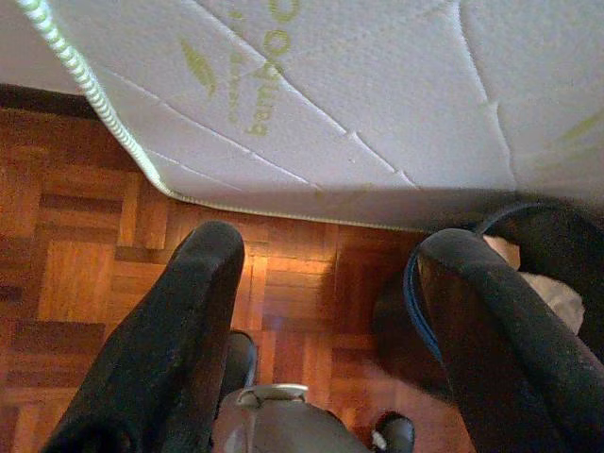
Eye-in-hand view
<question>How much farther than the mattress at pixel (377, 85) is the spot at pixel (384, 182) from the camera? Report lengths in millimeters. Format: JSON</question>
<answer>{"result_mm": 218}</answer>
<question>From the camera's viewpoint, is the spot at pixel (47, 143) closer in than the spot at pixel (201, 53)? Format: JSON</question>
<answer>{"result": false}</answer>
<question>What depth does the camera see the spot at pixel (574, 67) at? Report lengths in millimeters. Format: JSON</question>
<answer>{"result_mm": 194}</answer>
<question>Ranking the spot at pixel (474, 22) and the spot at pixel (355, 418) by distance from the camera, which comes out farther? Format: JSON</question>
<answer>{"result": "spot at pixel (355, 418)"}</answer>
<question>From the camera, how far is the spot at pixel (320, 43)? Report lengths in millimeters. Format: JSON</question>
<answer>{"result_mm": 185}</answer>
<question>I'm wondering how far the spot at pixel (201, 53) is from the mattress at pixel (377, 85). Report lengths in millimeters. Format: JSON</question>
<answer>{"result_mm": 99}</answer>
